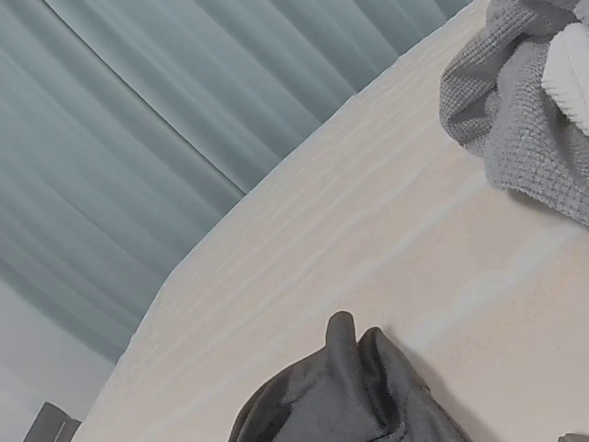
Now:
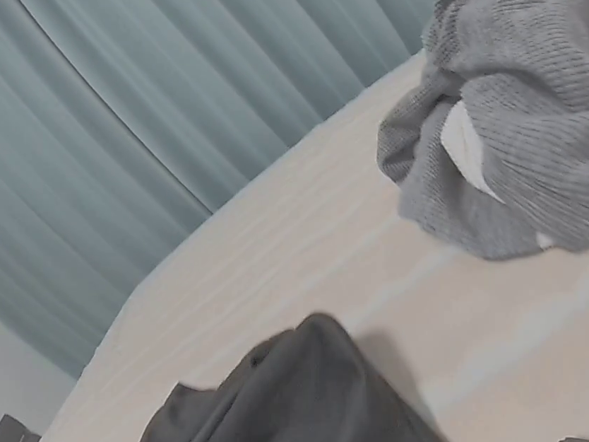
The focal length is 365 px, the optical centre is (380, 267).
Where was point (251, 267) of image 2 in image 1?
[289, 252]
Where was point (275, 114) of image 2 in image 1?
[308, 91]
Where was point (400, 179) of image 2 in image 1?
[470, 140]
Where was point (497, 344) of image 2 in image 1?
out of view
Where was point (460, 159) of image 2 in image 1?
[575, 106]
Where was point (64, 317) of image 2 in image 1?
[104, 304]
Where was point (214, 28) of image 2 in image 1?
[240, 5]
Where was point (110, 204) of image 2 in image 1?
[144, 190]
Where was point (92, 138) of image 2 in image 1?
[122, 125]
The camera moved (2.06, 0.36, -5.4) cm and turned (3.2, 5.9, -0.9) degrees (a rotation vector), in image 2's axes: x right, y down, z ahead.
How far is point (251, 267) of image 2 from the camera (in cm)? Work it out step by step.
Same point in image 1: (289, 252)
Lens distortion: small
Corrected for the turn = (289, 252) rotated by (-3.2, -5.9, 0.9) degrees = (248, 270)
Shift in x = 248 - 251 = -3 px, too small to triangulate
Depth by eye ~ 40.0 cm
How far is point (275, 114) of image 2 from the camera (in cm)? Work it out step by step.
Same point in image 1: (308, 91)
Lens distortion: too large to triangulate
Depth by eye ~ 124.2 cm
